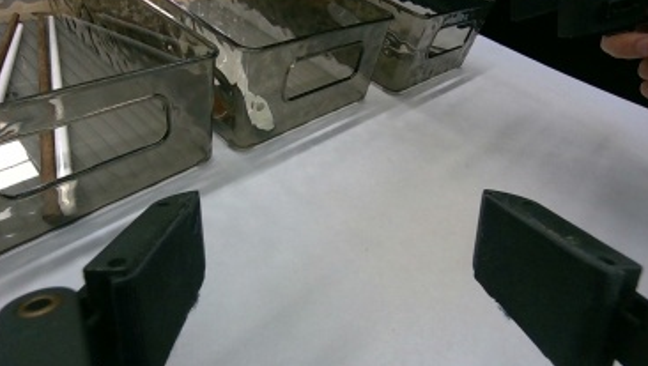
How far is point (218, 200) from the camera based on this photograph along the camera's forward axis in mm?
230

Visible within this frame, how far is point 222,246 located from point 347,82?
0.572ft

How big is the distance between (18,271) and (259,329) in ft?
0.378

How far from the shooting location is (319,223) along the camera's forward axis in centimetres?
23.5

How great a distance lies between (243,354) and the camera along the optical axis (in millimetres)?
168

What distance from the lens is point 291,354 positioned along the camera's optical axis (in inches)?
6.81

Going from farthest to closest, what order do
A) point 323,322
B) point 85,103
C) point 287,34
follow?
point 287,34 > point 323,322 > point 85,103

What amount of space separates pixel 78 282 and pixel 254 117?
0.137 m

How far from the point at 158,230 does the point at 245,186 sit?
0.166 metres

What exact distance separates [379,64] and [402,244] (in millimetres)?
199

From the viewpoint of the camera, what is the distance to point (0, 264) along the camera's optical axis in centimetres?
17.2

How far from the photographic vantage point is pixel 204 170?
0.246m

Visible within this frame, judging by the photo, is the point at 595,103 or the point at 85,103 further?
the point at 595,103

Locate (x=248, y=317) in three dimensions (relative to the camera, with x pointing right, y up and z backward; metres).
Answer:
(-0.036, -0.064, -0.181)

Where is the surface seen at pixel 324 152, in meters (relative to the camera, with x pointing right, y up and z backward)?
(0.000, 0.022, -0.287)

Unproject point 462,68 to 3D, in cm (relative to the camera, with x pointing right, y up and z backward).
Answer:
(16.4, 13.7, -46.2)

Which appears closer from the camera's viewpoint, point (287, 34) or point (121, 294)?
point (121, 294)

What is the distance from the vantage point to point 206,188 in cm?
23.5

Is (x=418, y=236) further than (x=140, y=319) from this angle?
Yes

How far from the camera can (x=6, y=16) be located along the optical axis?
32.6cm

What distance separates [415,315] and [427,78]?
280 mm

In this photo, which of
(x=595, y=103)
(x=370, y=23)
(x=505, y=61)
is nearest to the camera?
(x=370, y=23)

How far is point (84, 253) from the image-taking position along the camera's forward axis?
0.186 metres
